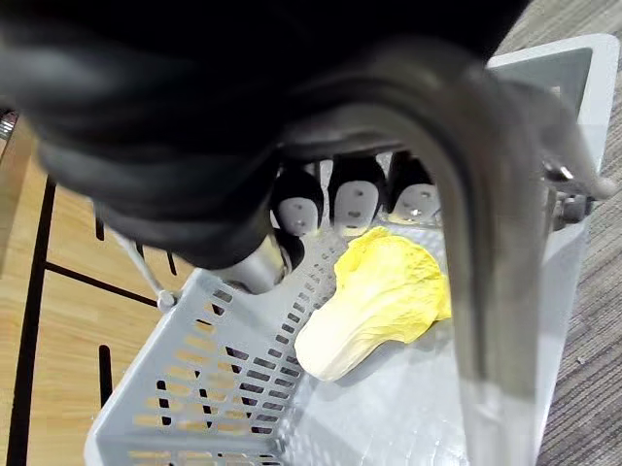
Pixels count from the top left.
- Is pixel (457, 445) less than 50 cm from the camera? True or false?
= true
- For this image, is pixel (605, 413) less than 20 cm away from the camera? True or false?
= false
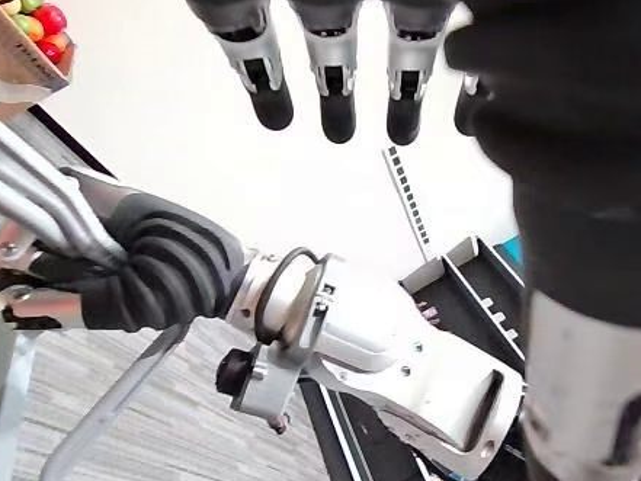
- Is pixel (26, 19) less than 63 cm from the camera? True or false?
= false
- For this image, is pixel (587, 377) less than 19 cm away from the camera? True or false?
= true
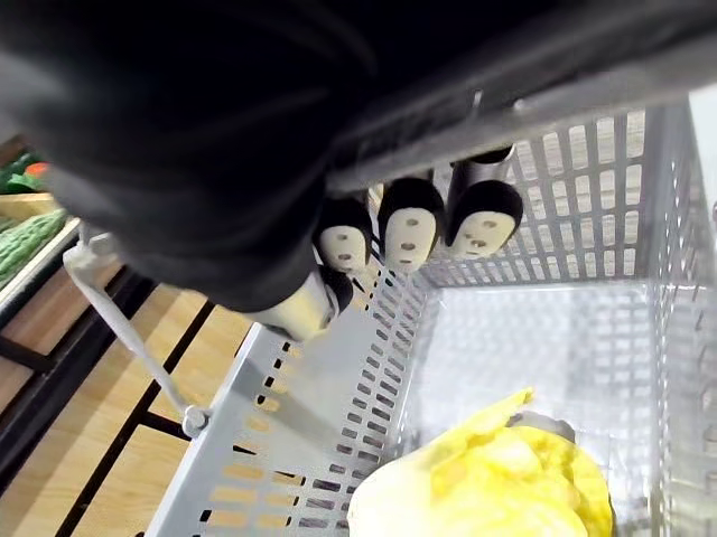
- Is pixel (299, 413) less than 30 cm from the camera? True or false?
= true
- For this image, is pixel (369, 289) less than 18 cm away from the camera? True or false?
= false
